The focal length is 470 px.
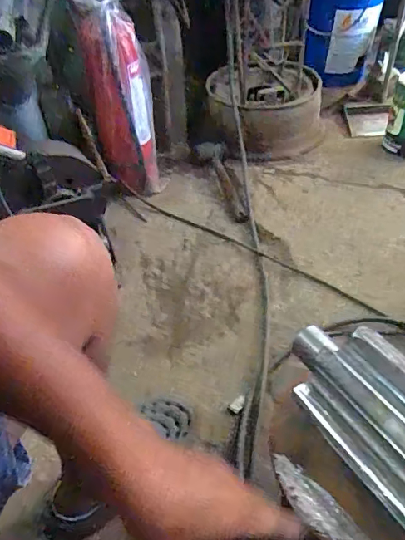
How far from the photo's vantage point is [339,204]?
1.344 m

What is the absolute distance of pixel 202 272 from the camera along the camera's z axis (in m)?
1.146

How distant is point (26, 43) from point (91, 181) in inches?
12.92

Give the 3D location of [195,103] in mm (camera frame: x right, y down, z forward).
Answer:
(-23, -549, 1565)

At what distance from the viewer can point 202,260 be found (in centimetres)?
118.2

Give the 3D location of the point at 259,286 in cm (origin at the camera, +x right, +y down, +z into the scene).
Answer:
(13.4, 3.9, 112.1)

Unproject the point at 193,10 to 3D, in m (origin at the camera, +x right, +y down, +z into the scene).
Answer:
(-0.031, -0.870, 1.596)

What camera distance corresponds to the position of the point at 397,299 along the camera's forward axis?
43.96 inches

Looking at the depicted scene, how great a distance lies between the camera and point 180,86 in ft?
5.132

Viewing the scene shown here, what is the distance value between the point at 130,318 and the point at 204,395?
0.874ft

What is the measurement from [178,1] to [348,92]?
0.717m

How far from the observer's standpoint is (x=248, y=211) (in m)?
1.330

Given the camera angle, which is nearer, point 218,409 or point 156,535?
point 156,535

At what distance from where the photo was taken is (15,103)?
1103 mm

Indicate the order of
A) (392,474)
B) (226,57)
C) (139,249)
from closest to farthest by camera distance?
(392,474), (139,249), (226,57)

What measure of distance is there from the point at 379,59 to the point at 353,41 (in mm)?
313

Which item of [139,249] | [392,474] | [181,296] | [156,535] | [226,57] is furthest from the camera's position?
[226,57]

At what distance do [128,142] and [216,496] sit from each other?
1.140m

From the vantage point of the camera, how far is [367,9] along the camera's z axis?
1.782 m

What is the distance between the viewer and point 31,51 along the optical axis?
3.163 ft

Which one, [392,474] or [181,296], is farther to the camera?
[181,296]

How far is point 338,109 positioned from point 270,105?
15.19 inches

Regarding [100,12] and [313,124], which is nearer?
[100,12]
